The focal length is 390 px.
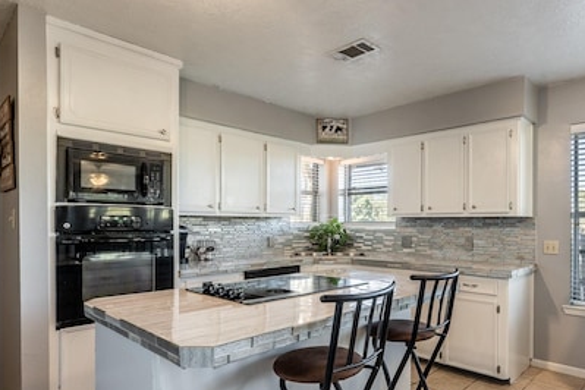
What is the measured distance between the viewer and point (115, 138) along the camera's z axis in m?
2.88

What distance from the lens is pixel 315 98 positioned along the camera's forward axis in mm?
4003

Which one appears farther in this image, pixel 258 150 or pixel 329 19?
pixel 258 150

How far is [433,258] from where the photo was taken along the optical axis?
382cm

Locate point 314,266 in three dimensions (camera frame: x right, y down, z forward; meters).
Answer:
(0.25, 0.74, 3.98)

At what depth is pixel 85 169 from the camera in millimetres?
2742

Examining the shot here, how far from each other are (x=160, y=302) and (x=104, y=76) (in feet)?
5.80

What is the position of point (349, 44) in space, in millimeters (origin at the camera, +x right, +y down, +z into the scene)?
(416, -1018, 2762)

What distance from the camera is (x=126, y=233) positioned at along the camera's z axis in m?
2.82

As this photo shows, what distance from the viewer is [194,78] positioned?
3.61m

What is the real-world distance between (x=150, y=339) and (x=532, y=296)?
322 cm

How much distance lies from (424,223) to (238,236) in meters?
1.94

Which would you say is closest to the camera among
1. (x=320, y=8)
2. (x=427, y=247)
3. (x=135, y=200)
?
(x=320, y=8)

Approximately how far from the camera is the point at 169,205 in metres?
3.05

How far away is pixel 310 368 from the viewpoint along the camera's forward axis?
4.63 feet

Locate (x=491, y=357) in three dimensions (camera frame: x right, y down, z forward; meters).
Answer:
(1.61, 1.31, 2.84)

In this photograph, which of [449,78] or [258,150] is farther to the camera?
[258,150]

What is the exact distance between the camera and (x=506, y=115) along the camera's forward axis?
314cm

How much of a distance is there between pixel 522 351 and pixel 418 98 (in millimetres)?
2525

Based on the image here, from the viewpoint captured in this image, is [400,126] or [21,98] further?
[400,126]

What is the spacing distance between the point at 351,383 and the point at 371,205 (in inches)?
111

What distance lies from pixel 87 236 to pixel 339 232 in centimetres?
257

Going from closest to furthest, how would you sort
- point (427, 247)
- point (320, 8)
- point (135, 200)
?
1. point (320, 8)
2. point (135, 200)
3. point (427, 247)
